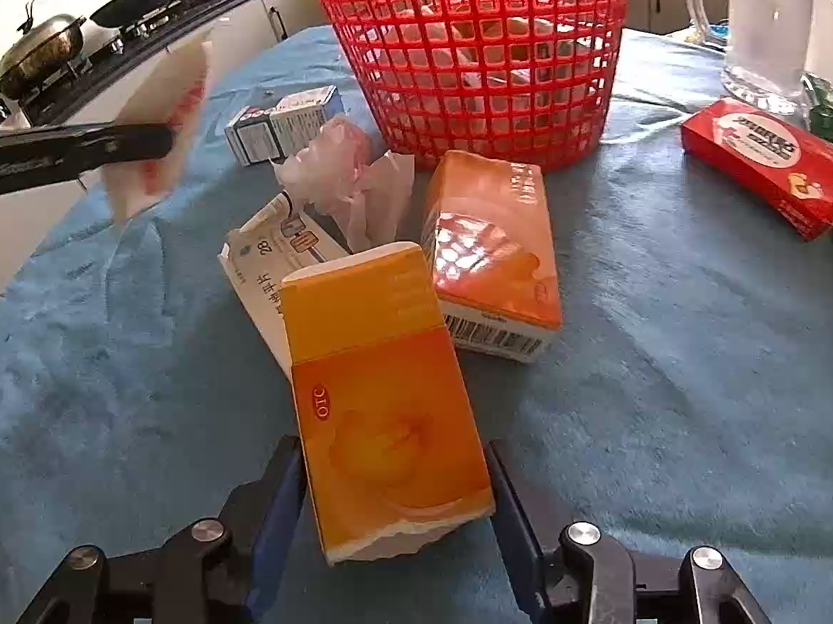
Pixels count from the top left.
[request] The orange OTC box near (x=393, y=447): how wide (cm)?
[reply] approximately 4.3 centimeters
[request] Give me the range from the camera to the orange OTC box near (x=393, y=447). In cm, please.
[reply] approximately 10.5 centimeters
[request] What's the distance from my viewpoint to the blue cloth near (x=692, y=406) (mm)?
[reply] approximately 127 millimeters
